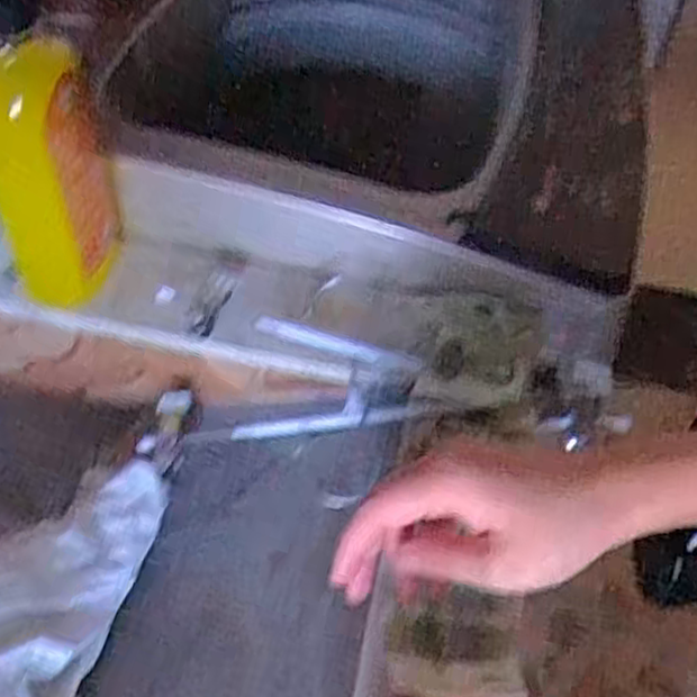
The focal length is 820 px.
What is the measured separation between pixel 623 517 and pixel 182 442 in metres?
0.297

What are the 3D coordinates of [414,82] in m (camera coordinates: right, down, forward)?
(0.079, -0.321, 0.991)

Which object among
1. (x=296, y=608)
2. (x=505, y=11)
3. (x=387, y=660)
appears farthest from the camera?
(x=505, y=11)

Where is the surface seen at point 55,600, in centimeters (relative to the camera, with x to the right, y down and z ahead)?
(-17.1, 14.7, 47.6)

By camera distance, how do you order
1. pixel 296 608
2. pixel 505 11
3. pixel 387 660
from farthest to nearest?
pixel 505 11, pixel 296 608, pixel 387 660

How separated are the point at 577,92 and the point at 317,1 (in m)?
0.313

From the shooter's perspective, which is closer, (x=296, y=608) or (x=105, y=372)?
(x=296, y=608)

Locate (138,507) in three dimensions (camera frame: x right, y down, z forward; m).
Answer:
(-0.134, 0.102, 0.524)

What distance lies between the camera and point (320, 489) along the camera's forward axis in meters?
0.493

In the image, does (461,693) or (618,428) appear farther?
(618,428)

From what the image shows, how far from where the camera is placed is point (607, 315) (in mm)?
552

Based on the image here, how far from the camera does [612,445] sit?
1.615ft

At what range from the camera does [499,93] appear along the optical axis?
95.9 centimetres

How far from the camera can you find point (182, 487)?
0.531 meters

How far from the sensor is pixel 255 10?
96.5 centimetres

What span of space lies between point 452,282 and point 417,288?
2.4cm

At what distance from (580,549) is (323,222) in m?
0.282

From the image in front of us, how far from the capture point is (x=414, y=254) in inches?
21.40

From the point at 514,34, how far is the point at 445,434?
544mm

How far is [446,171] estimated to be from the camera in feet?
3.582

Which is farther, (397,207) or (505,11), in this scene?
(505,11)

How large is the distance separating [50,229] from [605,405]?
34.7 centimetres

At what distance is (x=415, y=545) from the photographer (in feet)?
1.250
